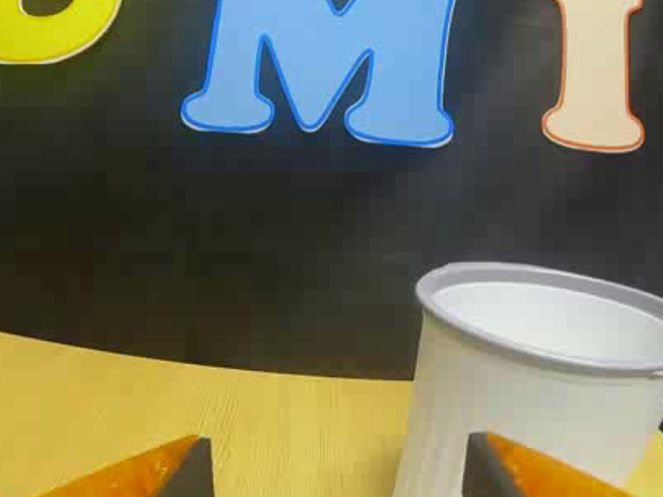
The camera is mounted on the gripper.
<question>Along the viewing direction, how far away is the spot at (407, 484)? In inches, please. Answer in JSON.</question>
<answer>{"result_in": 14.9}</answer>
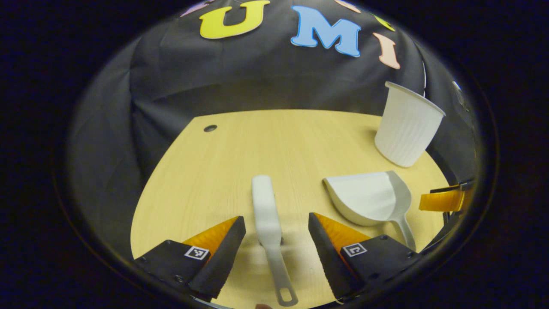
<question>Along the viewing direction, how far away is the light wooden bench at (240, 150)? In inches, please. Answer in JSON.</question>
<answer>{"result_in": 15.4}</answer>
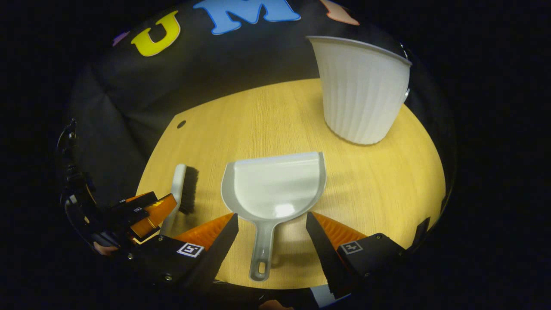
<question>Along the viewing direction, how far away is the spot at (243, 135)? In inches, please. Answer in JSON.</question>
<answer>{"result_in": 14.8}</answer>
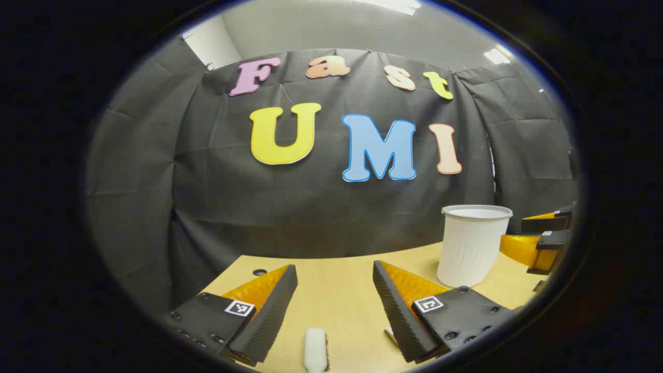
<question>Along the viewing direction, how far away is the spot at (197, 145)? In inches, please. Answer in JSON.</question>
<answer>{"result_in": 24.5}</answer>
